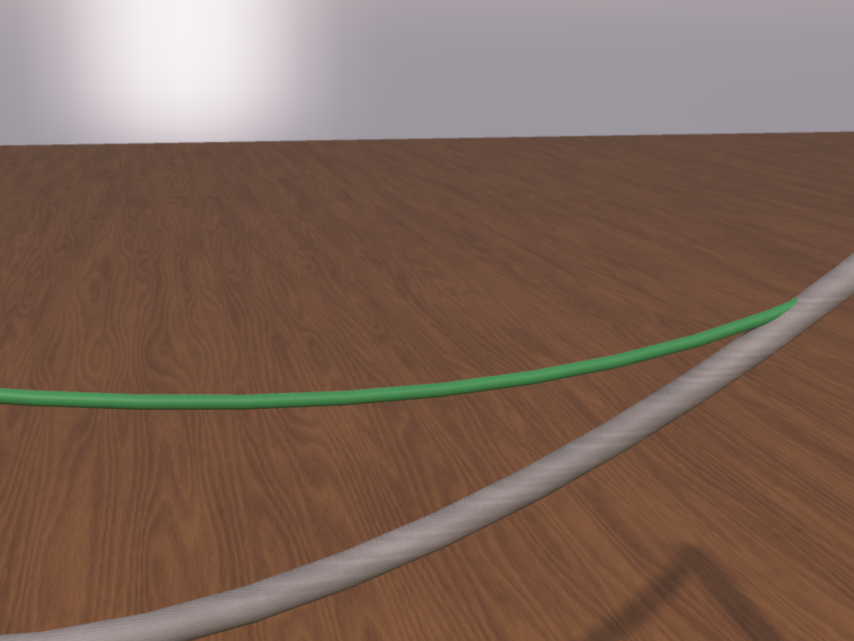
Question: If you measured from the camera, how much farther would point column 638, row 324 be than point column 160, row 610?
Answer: Around 132 cm.

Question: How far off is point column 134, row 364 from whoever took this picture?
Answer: Around 149 cm.

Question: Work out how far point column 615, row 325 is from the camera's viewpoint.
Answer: Around 168 cm.

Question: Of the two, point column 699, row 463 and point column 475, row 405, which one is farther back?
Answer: Point column 475, row 405.

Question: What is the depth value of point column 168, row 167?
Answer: Around 356 cm.

